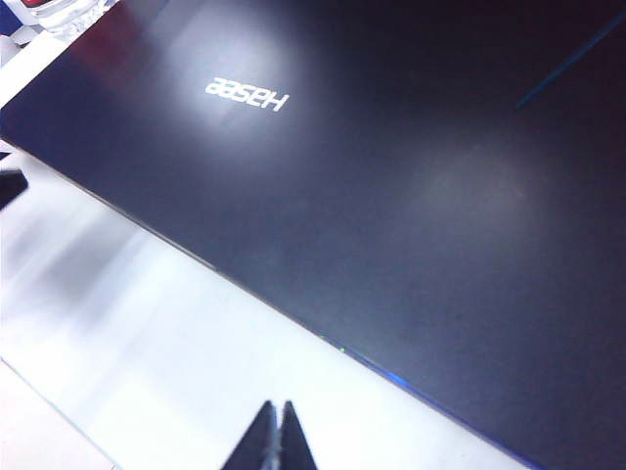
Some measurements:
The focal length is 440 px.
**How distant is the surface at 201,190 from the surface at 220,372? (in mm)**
91 millimetres

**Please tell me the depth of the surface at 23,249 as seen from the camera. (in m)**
0.301 metres

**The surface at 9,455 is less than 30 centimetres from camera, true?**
yes

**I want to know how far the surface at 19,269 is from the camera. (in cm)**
29.2 centimetres

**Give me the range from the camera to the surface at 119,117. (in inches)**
8.5 inches

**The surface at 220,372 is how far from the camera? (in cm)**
21.0 centimetres

